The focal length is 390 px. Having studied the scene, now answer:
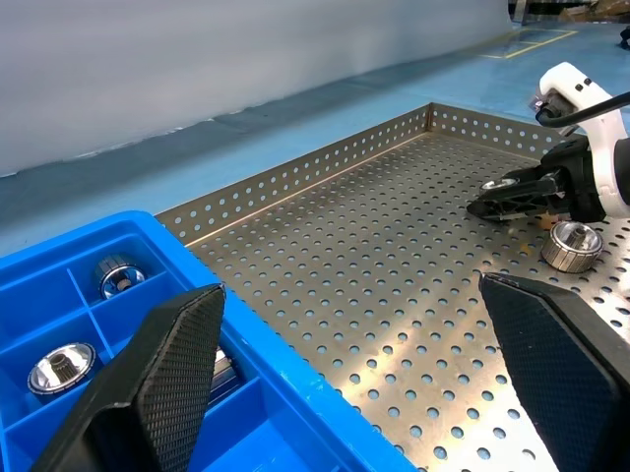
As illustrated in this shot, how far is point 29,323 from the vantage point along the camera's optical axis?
0.858ft

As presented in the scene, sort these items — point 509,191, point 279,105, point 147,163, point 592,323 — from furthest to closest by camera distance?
point 279,105 > point 147,163 > point 509,191 > point 592,323

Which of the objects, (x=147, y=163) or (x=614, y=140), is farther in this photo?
(x=147, y=163)

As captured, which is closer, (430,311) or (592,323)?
(592,323)

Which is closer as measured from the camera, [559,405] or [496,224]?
[559,405]

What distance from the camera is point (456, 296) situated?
0.274 m

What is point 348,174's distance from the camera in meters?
0.434

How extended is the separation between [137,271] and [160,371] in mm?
239

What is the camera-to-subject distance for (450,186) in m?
0.399

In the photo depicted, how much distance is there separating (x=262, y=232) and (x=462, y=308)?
18.0 centimetres

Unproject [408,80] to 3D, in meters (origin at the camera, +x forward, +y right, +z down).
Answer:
(0.748, 0.182, -0.316)

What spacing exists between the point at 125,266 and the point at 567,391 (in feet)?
0.904

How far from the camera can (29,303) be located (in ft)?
0.848

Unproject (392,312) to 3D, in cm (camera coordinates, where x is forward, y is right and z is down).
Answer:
(26.6, 5.4, 4.8)

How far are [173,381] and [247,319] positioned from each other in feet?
0.435

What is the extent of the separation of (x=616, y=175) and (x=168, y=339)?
30.4cm

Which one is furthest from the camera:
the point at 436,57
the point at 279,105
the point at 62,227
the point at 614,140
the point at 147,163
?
the point at 436,57

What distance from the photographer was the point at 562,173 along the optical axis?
0.940 ft

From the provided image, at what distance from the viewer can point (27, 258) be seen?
254 millimetres

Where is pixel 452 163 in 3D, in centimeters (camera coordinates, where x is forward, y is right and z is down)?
(44.0, 15.7, -9.0)

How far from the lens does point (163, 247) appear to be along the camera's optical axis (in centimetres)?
25.8

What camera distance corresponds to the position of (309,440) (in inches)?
6.72

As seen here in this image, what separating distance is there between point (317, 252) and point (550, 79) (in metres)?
0.216
